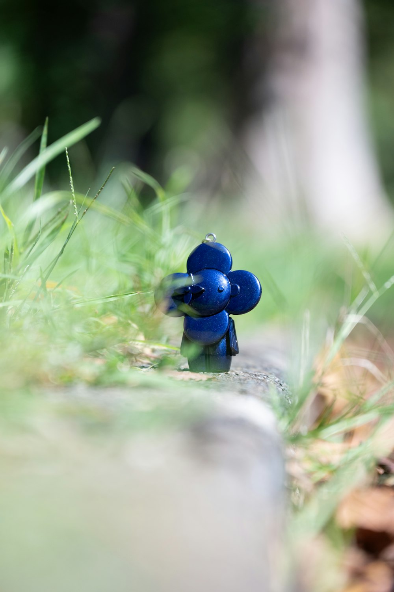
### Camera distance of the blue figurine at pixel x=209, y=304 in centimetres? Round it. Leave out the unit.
38

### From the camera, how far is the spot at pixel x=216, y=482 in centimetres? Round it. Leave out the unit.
28

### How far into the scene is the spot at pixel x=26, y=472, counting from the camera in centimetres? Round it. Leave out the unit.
28

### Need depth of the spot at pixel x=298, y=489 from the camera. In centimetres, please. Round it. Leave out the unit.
35

